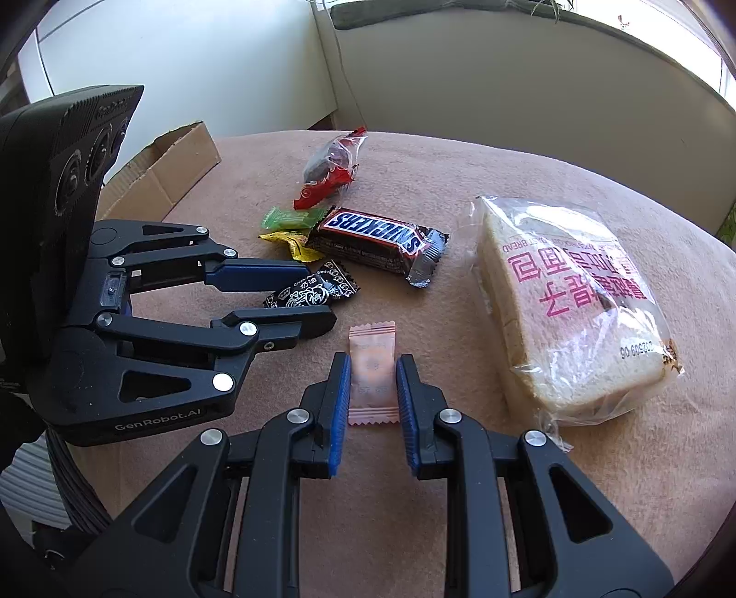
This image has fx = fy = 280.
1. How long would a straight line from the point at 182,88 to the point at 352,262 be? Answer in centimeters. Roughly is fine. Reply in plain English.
Between the point at 182,88 and the point at 352,262, the distance is 48 centimeters.
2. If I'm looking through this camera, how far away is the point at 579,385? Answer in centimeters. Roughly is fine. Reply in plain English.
The point at 579,385 sits 7 centimeters from the camera.
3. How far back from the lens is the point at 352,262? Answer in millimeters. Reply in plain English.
The range from the camera to the point at 352,262 is 164 millimeters.
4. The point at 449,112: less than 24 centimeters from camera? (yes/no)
No.
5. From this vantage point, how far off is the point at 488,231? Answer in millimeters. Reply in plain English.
The point at 488,231 is at a depth of 120 millimeters.
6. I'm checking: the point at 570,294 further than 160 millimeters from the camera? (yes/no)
No.
